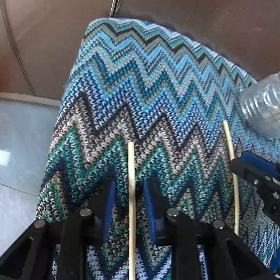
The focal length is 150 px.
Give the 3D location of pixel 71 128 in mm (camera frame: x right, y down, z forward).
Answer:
(-56, -9, 117)

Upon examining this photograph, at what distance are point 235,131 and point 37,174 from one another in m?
0.639

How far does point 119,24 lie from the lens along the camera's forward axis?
18.7 centimetres

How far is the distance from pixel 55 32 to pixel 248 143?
43.0cm

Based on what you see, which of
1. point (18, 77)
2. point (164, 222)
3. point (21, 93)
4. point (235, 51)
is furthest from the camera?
point (21, 93)

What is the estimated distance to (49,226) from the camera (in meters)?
0.062

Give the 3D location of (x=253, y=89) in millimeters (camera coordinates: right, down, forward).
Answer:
(185, -81, 187)

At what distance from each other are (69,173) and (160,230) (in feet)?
0.260

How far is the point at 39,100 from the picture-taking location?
1.695 feet

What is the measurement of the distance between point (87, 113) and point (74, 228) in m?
0.093

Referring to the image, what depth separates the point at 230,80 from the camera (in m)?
0.235

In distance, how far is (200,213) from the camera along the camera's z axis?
5.59 inches

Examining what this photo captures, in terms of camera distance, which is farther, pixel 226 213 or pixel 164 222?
pixel 226 213

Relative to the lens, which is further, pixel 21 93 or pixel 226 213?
pixel 21 93

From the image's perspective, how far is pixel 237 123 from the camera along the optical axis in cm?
20.2

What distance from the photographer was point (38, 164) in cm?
50.6

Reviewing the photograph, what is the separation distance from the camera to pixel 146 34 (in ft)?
0.649

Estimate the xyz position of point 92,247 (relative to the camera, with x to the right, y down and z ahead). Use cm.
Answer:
(-3.8, 9.1, 10.2)

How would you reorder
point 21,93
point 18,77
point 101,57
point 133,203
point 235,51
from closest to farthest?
1. point 133,203
2. point 101,57
3. point 235,51
4. point 18,77
5. point 21,93

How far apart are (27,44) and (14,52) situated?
0.229ft

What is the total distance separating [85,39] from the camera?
6.42 inches

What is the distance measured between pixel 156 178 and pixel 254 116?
0.635ft

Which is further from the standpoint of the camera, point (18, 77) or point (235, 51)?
point (18, 77)
